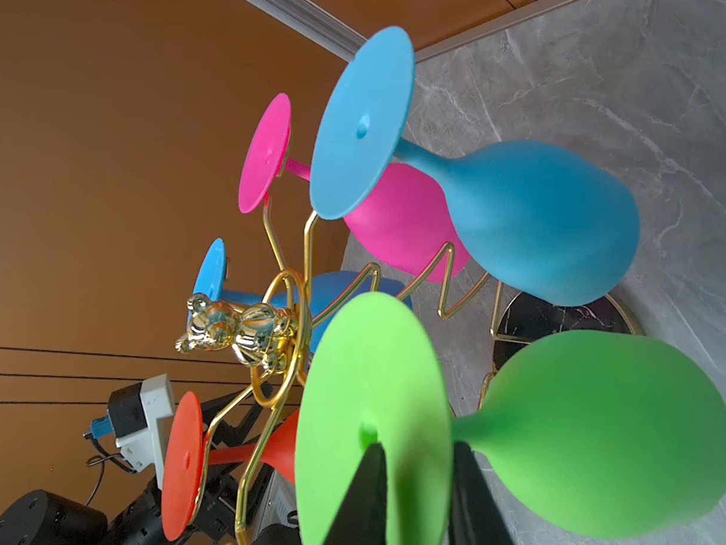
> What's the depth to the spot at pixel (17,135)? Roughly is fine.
61 centimeters.
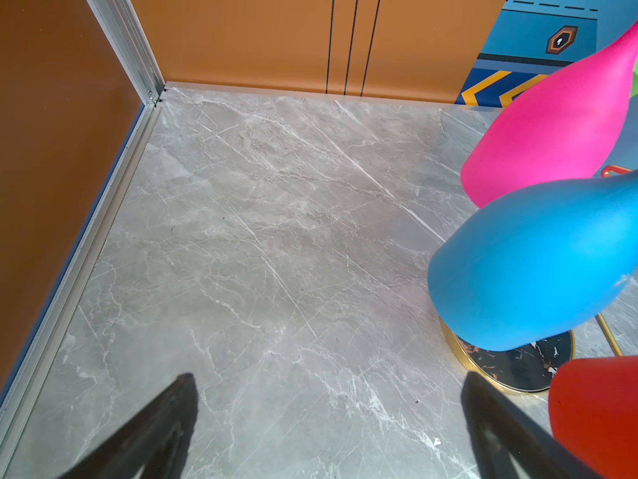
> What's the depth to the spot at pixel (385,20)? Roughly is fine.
44 centimeters.
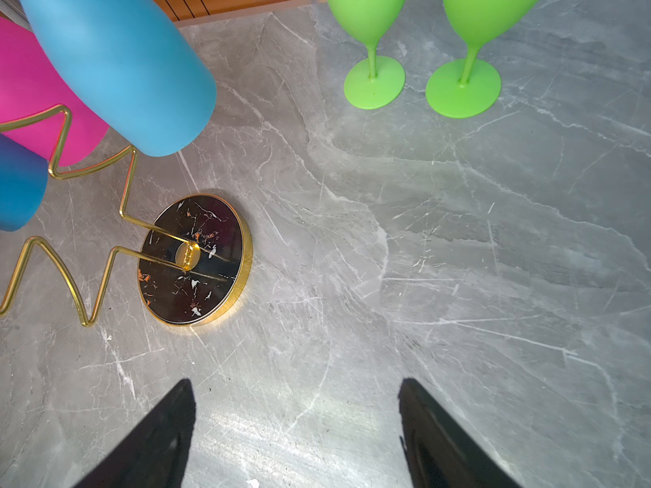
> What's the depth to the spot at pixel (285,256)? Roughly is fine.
32 centimeters.
